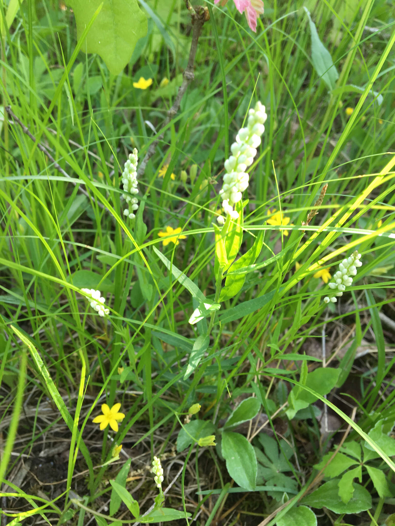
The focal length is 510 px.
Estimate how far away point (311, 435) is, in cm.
38.5
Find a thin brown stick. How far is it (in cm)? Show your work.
Pixel: (47, 154)
Edge pixels: (5, 106), (101, 207)
Size in pixels = √((101 − 5)² + (207 − 106)²) = 139 px
Physical size ≈ 9.7 cm
Distance from the camera = focal length × physical size ÷ size in pixels = 510 × 9.7 ÷ 139 = 35.6 cm
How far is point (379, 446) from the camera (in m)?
0.334
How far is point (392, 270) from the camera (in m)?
0.464
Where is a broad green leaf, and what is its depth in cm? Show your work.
Pixel: (321, 58)
Edge pixels: (304, 7), (332, 89)
Size in pixels = √((332 − 304)² + (89 − 7)²) = 87 px
Physical size ≈ 7.0 cm
Distance from the camera = focal length × physical size ÷ size in pixels = 510 × 7.0 ÷ 87 = 41.0 cm
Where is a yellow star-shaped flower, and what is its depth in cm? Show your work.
Pixel: (109, 417)
Edge pixels: (93, 423), (120, 407)
Size in pixels = √((120 − 93)² + (423 − 407)²) = 31 px
Physical size ≈ 2.0 cm
Distance from the camera = focal length × physical size ÷ size in pixels = 510 × 2.0 ÷ 31 = 32.9 cm
